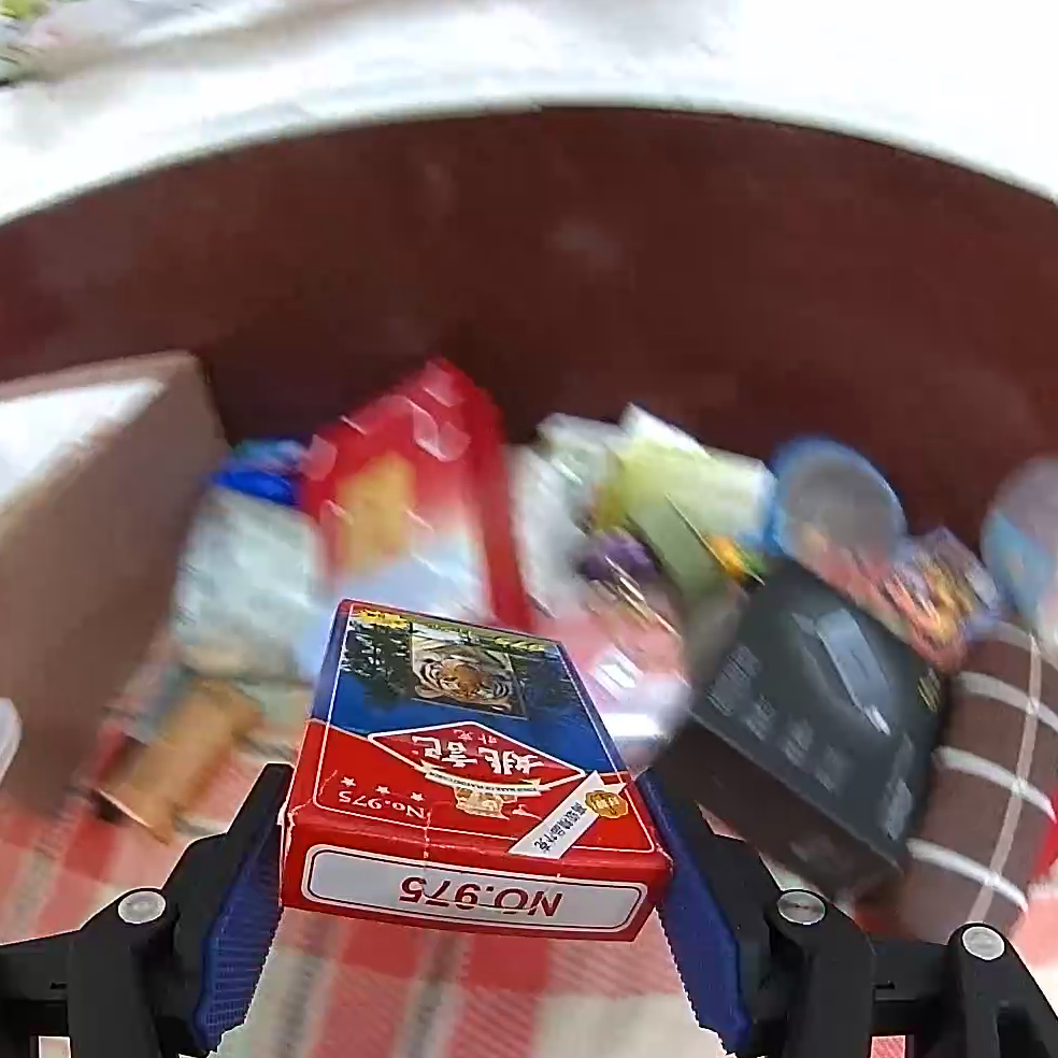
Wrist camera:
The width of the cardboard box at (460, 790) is 5.8 cm.
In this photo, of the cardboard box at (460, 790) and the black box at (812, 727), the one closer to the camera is the cardboard box.
